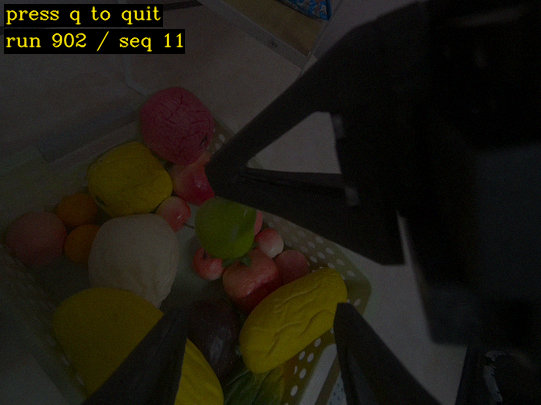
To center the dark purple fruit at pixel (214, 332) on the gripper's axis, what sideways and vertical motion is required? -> 1.3 in left / 3.9 in down
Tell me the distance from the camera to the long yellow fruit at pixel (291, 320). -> approx. 7.9 in
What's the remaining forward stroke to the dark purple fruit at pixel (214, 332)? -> approx. 2.4 in
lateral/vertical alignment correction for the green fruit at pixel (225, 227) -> 0.6 in left / 0.7 in up
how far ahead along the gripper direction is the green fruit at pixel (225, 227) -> approx. 1.2 in
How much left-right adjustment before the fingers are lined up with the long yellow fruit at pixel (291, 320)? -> 1.1 in right
